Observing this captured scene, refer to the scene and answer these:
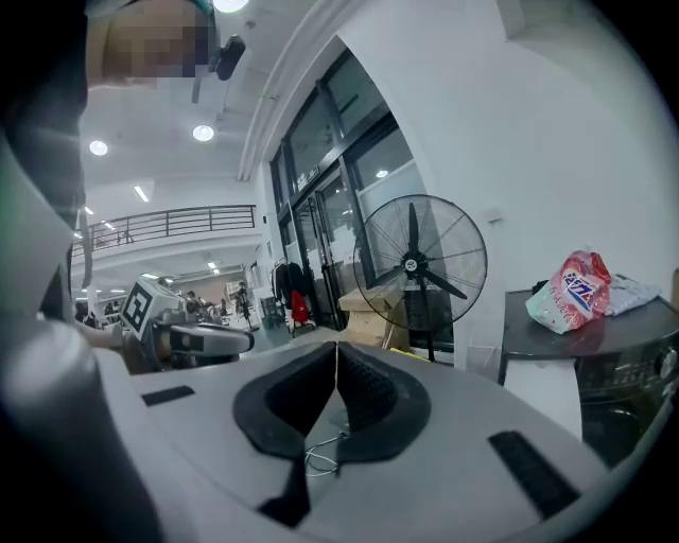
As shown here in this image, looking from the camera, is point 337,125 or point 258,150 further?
point 258,150

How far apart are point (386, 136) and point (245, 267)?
4.870m

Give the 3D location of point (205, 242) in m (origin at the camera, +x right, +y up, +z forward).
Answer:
(-3.464, 0.628, 3.413)

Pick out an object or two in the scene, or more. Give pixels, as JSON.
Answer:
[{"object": "machine", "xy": [594, 339]}]

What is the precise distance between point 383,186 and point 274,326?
3.688 m

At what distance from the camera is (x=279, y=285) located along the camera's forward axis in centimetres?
296.1

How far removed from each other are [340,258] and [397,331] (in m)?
1.375

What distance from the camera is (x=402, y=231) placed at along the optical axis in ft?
2.928

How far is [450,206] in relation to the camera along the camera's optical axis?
70.3 cm

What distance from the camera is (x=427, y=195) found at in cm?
76.0

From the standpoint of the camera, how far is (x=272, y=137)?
3.038 m

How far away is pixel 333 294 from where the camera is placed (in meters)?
2.541

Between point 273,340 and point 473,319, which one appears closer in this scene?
point 473,319

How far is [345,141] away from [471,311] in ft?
7.310

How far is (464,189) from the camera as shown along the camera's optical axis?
789mm

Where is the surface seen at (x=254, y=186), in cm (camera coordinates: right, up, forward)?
(-260.3, 246.2, 426.2)

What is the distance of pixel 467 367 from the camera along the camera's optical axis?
0.740m

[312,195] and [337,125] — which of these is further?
[312,195]
